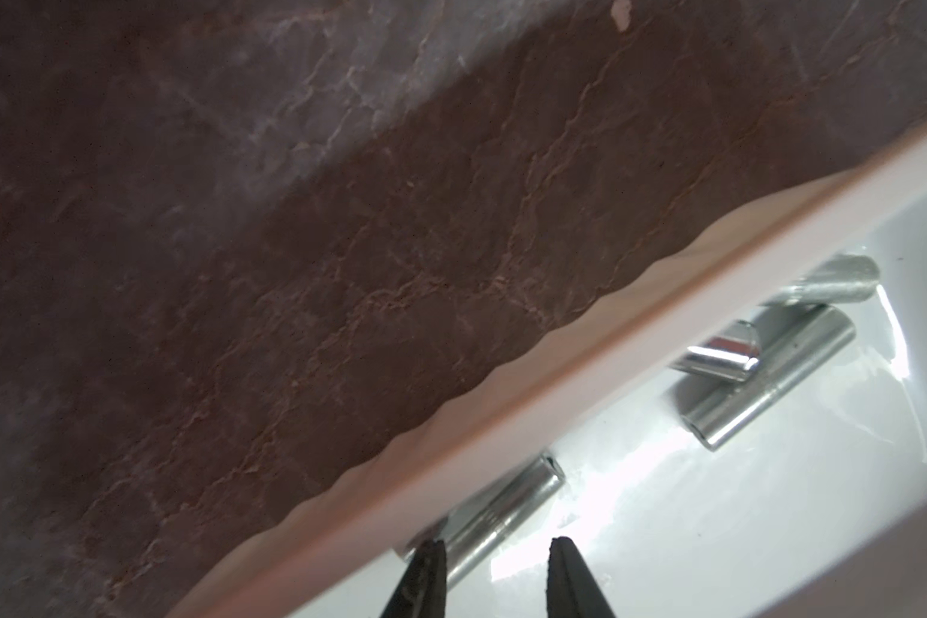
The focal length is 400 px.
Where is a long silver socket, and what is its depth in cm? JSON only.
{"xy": [821, 331], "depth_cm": 10.5}
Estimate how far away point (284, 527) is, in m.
0.12
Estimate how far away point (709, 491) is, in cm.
11.9
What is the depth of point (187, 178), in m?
0.10
